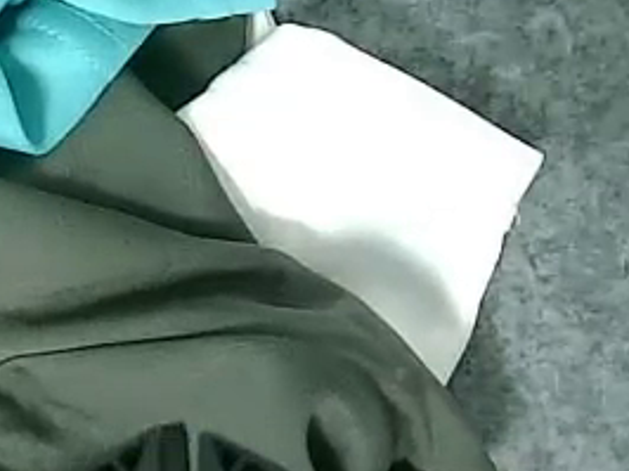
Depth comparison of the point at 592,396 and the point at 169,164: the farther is the point at 592,396.
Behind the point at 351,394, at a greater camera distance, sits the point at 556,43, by 5 centimeters.
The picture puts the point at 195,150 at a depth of 22 centimeters.
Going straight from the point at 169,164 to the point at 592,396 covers 12 centimeters.
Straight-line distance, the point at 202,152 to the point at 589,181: 9 centimeters.
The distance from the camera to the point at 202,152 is 22 centimeters.
